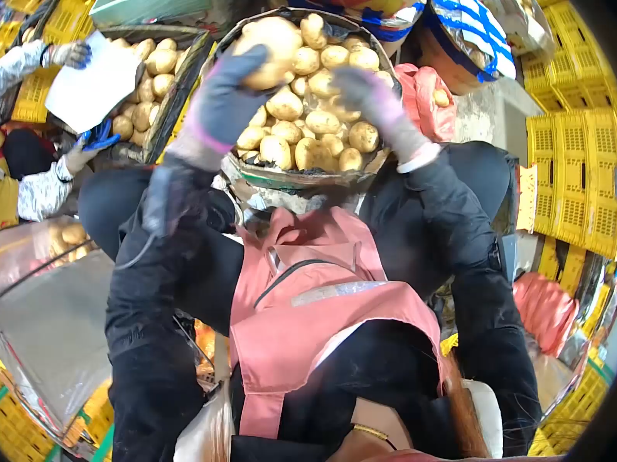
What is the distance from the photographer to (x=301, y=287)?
37.3 cm

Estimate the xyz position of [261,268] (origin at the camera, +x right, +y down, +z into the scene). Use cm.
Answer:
(-8.7, 7.0, 42.9)

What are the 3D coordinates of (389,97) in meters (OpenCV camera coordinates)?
(0.117, -0.186, 0.280)

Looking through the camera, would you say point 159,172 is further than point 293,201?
No

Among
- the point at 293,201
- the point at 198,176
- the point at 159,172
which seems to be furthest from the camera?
the point at 293,201

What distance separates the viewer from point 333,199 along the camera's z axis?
754 millimetres

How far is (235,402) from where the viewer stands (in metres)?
0.164

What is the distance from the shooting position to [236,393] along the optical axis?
173mm

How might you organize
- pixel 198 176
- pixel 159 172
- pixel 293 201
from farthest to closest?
pixel 293 201
pixel 198 176
pixel 159 172

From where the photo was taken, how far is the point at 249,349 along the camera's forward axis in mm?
225

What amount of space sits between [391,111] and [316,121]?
282 millimetres

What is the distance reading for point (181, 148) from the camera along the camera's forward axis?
20.6cm

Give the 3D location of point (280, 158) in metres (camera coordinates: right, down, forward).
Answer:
(-0.058, -0.154, 0.481)

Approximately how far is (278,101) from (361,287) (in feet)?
1.486

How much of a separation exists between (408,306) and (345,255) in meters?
0.243

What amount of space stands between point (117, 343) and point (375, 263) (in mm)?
427

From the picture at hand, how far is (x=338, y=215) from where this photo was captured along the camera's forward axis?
58.9 cm

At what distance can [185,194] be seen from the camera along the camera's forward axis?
20.6 centimetres

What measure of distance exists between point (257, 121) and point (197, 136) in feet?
1.169

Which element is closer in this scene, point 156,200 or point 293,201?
point 156,200

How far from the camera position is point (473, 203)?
0.282 meters

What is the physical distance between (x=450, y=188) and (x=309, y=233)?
1.510 feet
